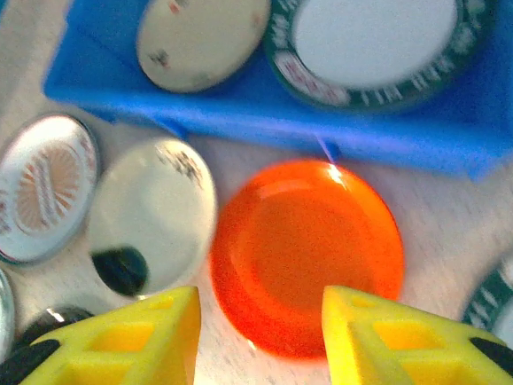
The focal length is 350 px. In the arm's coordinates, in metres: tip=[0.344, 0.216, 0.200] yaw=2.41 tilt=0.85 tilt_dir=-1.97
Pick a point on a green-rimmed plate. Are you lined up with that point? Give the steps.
Green-rimmed plate: pixel (378, 26)
Where the gripper would land, going straight down: (348, 297)
Error right in the picture: about 0.048 m
Error up in the picture: about 0.219 m
Picture right, in the arm's axes = (cos(yaw), sin(yaw)) = (cos(2.41), sin(2.41)) = (-0.744, 0.668)
Picture up, in the arm's axes = (-sin(yaw), cos(yaw)) = (-0.668, -0.744)
Move = error right * picture right + error up * picture up = 0.048 * (-0.744, 0.668) + 0.219 * (-0.668, -0.744) = (-0.182, -0.131) m
Target = tip + move = (0.344, 0.216) + (-0.182, -0.131) = (0.162, 0.085) m
Distance to move = sqrt((-0.182)^2 + (-0.131)^2) = 0.224 m
Lined up (within 0.02 m)? 0.224 >= 0.02, so no
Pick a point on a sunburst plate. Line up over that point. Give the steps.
Sunburst plate: pixel (42, 185)
Where the gripper would land, going straight down: (348, 297)
Error right in the picture: about -0.342 m
Error up in the picture: about 0.125 m
Picture right, in the arm's axes = (cos(yaw), sin(yaw)) = (cos(2.41), sin(2.41)) = (-0.744, 0.668)
Picture up, in the arm's axes = (-sin(yaw), cos(yaw)) = (-0.668, -0.744)
Move = error right * picture right + error up * picture up = -0.342 * (-0.744, 0.668) + 0.125 * (-0.668, -0.744) = (0.171, -0.321) m
Target = tip + move = (0.344, 0.216) + (0.171, -0.321) = (0.515, -0.105) m
Distance to move = sqrt(0.171^2 + (-0.321)^2) = 0.364 m
Lined up already (within 0.02 m)? 0.364 >= 0.02, so no
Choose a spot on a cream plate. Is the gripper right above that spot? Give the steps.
Cream plate: pixel (203, 23)
Where the gripper would land, going straight down: (348, 297)
Error right in the picture: about -0.124 m
Error up in the picture: about 0.276 m
Picture right, in the arm's axes = (cos(yaw), sin(yaw)) = (cos(2.41), sin(2.41)) = (-0.744, 0.668)
Picture up, in the arm's axes = (-sin(yaw), cos(yaw)) = (-0.668, -0.744)
Move = error right * picture right + error up * picture up = -0.124 * (-0.744, 0.668) + 0.276 * (-0.668, -0.744) = (-0.092, -0.288) m
Target = tip + move = (0.344, 0.216) + (-0.092, -0.288) = (0.252, -0.072) m
Distance to move = sqrt((-0.092)^2 + (-0.288)^2) = 0.302 m
Lined up (within 0.02 m)? 0.302 >= 0.02, so no
